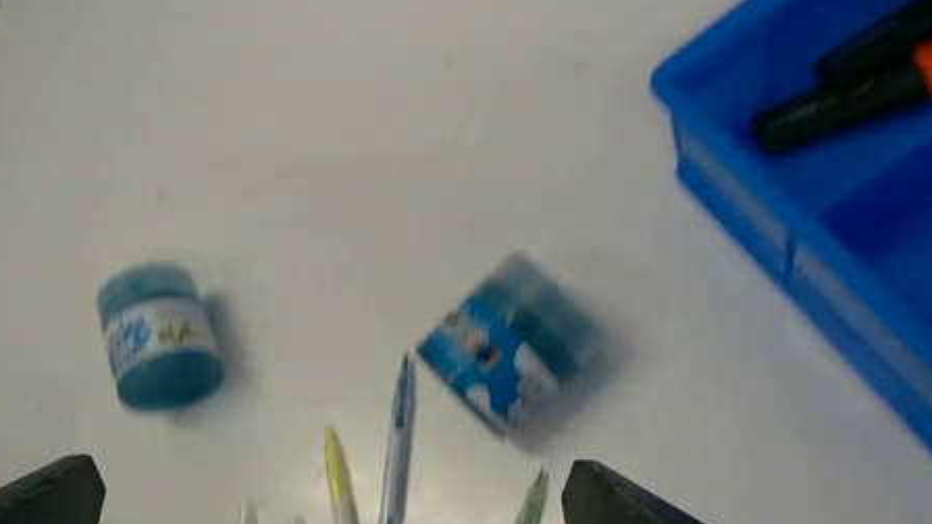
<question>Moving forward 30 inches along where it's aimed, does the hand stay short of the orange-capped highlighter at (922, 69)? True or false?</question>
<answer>false</answer>
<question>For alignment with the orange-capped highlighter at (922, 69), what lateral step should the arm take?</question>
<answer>right 26.4 centimetres</answer>
